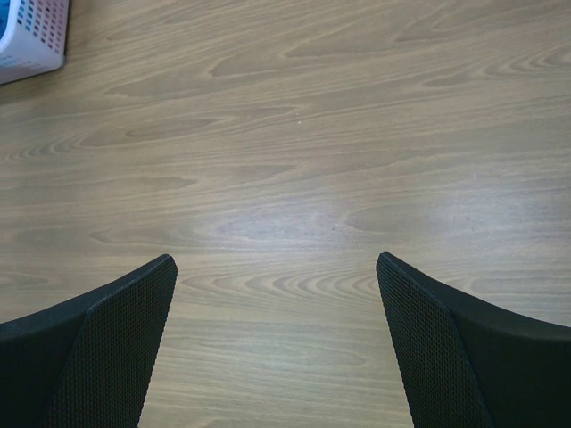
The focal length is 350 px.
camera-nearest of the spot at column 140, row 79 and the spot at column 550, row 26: The spot at column 550, row 26.
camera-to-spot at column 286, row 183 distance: 0.41 m.
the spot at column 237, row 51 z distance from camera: 0.46 m.
